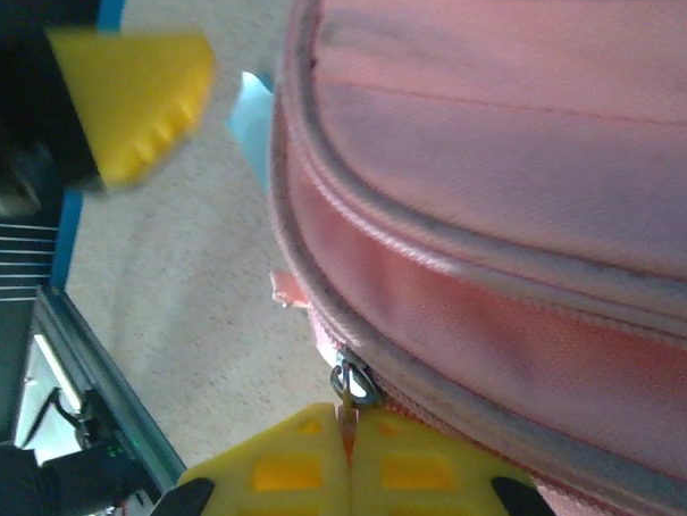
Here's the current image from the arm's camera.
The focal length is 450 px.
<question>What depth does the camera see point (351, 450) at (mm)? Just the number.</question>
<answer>71</answer>
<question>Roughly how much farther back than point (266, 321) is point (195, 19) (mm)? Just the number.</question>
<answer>64</answer>
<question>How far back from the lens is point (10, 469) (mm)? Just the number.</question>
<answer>369</answer>
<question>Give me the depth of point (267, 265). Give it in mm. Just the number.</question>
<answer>320</answer>
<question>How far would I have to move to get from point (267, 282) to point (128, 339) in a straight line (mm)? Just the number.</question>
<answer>224</answer>
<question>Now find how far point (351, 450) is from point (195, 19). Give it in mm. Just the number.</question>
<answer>413</answer>
